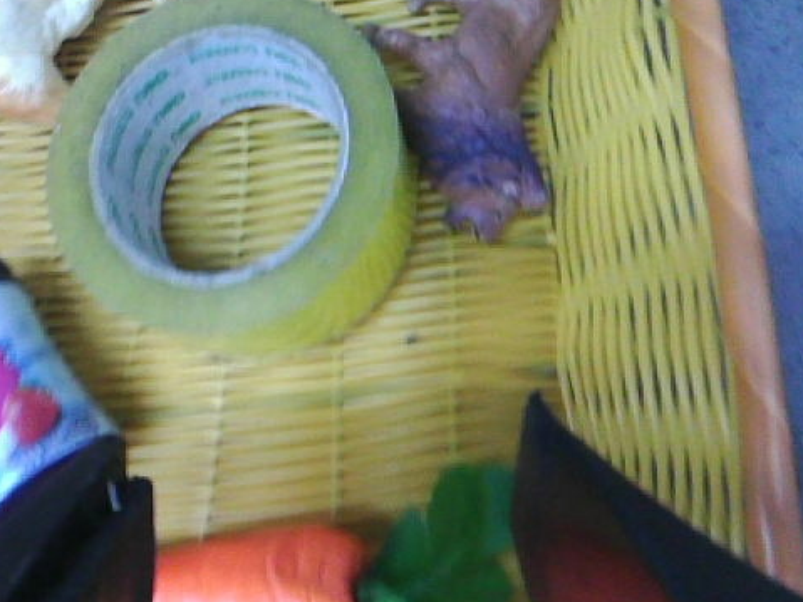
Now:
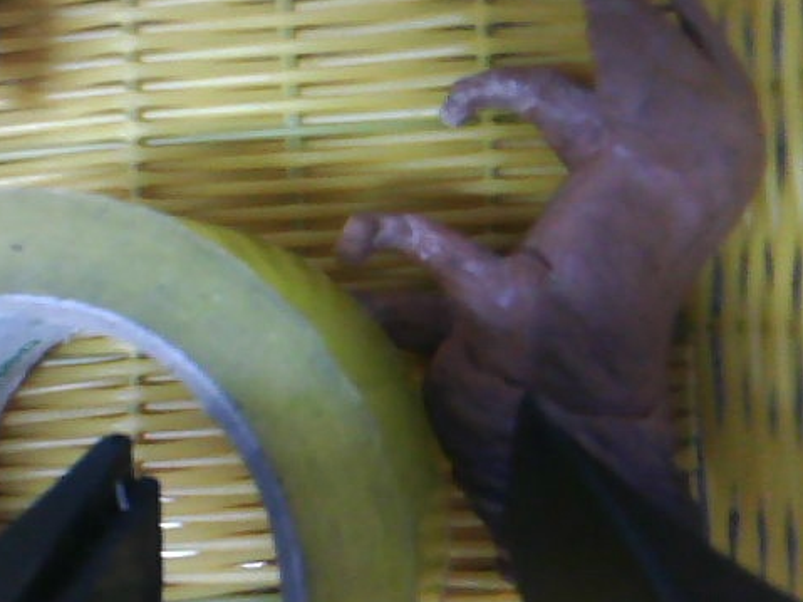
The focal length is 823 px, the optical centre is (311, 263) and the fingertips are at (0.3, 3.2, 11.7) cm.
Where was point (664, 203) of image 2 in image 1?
[511, 14]
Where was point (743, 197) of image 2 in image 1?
[550, 16]
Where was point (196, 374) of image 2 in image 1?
[300, 47]
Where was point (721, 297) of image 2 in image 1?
[552, 89]
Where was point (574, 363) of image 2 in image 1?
[471, 82]
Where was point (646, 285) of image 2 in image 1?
[505, 49]
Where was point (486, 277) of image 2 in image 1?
[429, 47]
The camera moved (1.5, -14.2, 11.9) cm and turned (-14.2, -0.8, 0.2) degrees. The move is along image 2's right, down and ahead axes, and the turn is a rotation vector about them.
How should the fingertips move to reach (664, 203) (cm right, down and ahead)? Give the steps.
Same point in image 1: (511, 14)
Lens distortion: small
With the camera's turn undone = (511, 14) rotated by (14.2, 0.8, -0.2) degrees = (546, -235)
Parallax in y = -235 - 203 = -438 px
Pixels from centre = -235 - 263 = -498 px
Depth = (focal length * move down - pixels from centre * move ahead) / parallax = (823 * (-14.2) - (-498) * 11.9) / (-438) = (-11686.6 - (-5926.2)) / (-438) = -5760.4 / (-438) = 13.2 cm
Right of the camera = (x - centre x) * depth / focal length = (664 - 311) * 13.2 / 823 = 5.7 cm
Down from the camera = (y - centre y) * depth / focal length = (203 - 263) * 13.2 / 823 = -1.0 cm
Offset = (right, down, depth) - fingertips = (5.7, -1.0, 13.2) - (0.3, 3.2, 11.7) = (5.4, -4.2, 1.5) cm
Would the fingertips close on that exact spot? no
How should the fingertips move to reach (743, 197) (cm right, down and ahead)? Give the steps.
Same point in image 1: (550, 16)
Lens distortion: small
With the camera's turn undone = (550, 16) rotated by (14.2, 0.8, -0.2) degrees = (590, -232)
Parallax in y = -232 - 197 = -429 px
Pixels from centre = -232 - 263 = -495 px
Depth = (focal length * move down - pixels from centre * move ahead) / parallax = (823 * (-14.2) - (-495) * 11.9) / (-429) = (-11686.6 - (-5890.5)) / (-429) = -5796.1 / (-429) = 13.5 cm
Right of the camera = (x - centre x) * depth / focal length = (743 - 311) * 13.5 / 823 = 7.1 cm
Down from the camera = (y - centre y) * depth / focal length = (197 - 263) * 13.5 / 823 = -1.1 cm
Offset = (right, down, depth) - fingertips = (7.1, -1.1, 13.5) - (0.3, 3.2, 11.7) = (6.8, -4.3, 1.8) cm
Would the fingertips close on that exact spot? no
